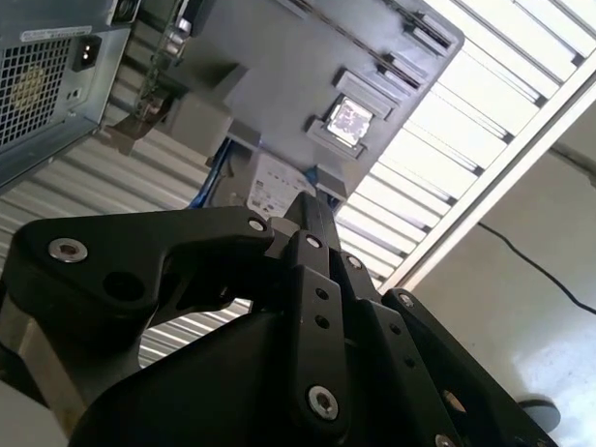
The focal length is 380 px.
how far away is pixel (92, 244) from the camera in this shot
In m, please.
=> Looks like 0.073 meters.
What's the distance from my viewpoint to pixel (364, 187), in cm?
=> About 38.9 centimeters.
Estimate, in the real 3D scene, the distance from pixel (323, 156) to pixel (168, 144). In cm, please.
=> Roughly 14.9 centimeters in a straight line.
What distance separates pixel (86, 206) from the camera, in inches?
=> Depth: 15.8 inches.
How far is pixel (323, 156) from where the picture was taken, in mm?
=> Somewhere near 363 millimeters.
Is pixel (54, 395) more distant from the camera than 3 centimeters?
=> yes
